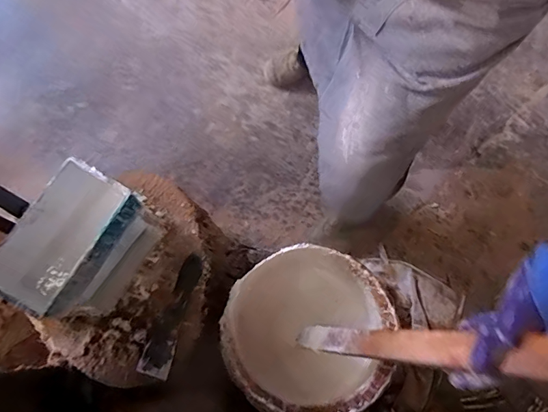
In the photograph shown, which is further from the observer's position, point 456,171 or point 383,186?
point 456,171

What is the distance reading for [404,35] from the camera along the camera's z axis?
512mm

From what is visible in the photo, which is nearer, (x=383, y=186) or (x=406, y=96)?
(x=406, y=96)

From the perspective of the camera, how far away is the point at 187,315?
65.8 cm

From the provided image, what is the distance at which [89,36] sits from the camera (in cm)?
142.2

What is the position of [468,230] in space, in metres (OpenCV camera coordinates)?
(0.555, 0.069, 1.141)

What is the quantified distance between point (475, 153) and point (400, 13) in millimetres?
834

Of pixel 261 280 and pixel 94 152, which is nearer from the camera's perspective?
pixel 261 280

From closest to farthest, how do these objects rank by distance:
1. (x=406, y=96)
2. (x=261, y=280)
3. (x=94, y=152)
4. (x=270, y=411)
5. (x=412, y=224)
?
(x=406, y=96) < (x=270, y=411) < (x=261, y=280) < (x=412, y=224) < (x=94, y=152)

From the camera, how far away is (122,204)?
1.743 ft

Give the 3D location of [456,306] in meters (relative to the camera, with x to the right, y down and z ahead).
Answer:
(0.489, 0.270, 1.071)

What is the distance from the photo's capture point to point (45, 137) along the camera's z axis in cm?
129.4

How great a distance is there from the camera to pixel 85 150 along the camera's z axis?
1273 mm

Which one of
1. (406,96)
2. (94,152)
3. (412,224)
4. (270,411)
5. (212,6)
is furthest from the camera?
(212,6)

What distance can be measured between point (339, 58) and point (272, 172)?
480mm

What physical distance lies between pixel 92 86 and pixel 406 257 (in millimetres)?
1110

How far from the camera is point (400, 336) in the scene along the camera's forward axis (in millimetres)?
525

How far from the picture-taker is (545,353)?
0.354m

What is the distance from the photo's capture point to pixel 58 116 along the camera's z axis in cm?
132.0

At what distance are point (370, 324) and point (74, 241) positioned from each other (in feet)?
1.714

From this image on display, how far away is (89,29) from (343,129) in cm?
112.4

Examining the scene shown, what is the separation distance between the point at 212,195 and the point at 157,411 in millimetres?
579

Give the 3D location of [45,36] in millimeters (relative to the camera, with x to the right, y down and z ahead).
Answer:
(-775, -575, 1442)
